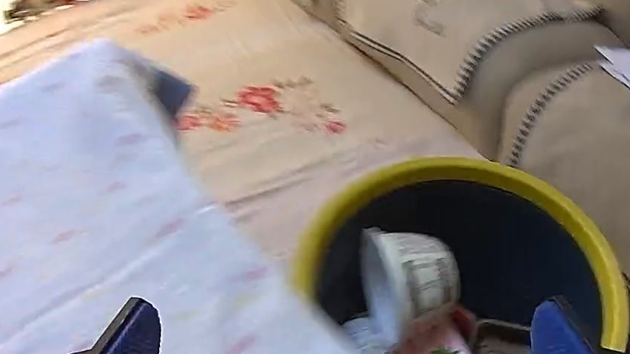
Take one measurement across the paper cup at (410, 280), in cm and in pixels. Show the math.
Real size ~ 6.9 cm
Endpoints: (410, 233), (410, 333)
Size in the image = 333 - 233 = 100 px
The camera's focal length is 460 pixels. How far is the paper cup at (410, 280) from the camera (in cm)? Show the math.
Distance from the camera = focal length * real size / size in the image = 460 * 6.9 / 100 = 31.7 cm
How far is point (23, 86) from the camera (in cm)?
32.0
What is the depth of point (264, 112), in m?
1.188
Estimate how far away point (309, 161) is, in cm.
105.0
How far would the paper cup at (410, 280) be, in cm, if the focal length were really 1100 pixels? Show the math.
Distance from the camera = focal length * real size / size in the image = 1100 * 6.9 / 100 = 75.9 cm
